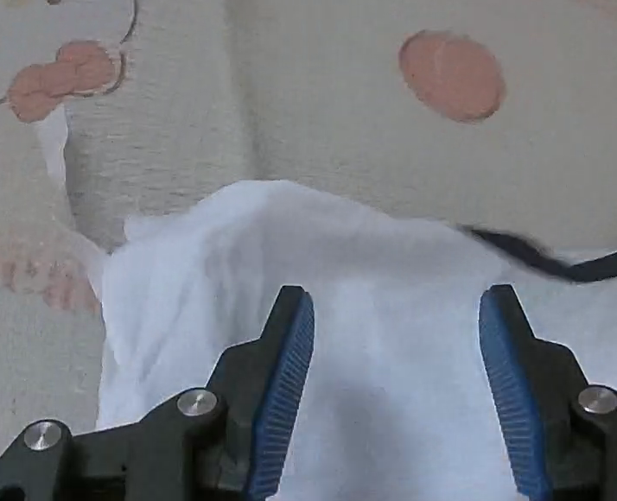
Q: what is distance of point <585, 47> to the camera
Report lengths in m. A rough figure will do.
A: 0.28
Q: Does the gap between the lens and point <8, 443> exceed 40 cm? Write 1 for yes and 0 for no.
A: 0
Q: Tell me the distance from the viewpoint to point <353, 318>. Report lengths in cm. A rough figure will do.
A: 17
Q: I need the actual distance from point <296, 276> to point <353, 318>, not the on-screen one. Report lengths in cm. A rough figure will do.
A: 2
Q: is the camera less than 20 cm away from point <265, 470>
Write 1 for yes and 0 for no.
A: 1
